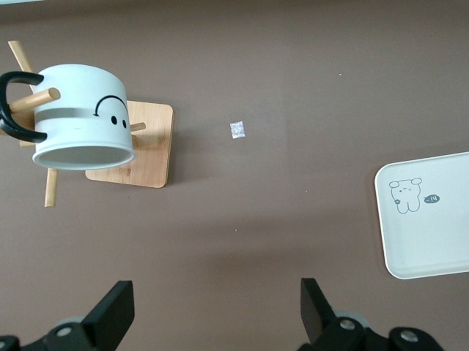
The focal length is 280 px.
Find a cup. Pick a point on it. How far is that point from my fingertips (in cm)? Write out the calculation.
Where the fingertips would meet: pixel (218, 285), depth ≈ 16.4 cm
Cup: pixel (83, 117), depth ≈ 26.3 cm
Ahead = object depth - fingertip depth = 26.3 - 16.4 = 9.9 cm
Right of the fingertips ≈ -13.3 cm
Down from the fingertips ≈ -12.0 cm
Distance = √(ahead² + right² + down²) = √(9.9² + (-13.3)² + (-12.0)²) = 20.5 cm
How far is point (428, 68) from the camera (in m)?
0.52
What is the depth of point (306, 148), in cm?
53.7
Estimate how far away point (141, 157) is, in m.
0.55
